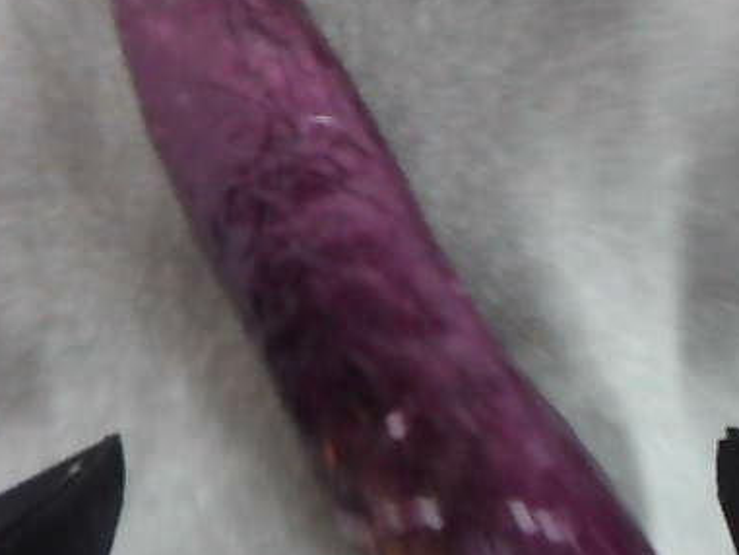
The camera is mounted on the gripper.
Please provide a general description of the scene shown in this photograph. A long, glossy purple object resembling an eggplant lies diagonally across a soft, whitish-grey surface. Dark gripper tips are visible at the lower left and right edges. The image is somewhat blurry.
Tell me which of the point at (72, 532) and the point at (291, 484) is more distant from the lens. point at (291, 484)
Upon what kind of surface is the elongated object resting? On a soft, whitish-grey surface.
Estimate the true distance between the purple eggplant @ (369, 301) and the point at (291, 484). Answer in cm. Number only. 5.0
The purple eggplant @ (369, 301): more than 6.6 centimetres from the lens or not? yes
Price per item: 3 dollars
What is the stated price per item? The stated price is 3 dollars per item.
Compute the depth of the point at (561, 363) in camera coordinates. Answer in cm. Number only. 15.6
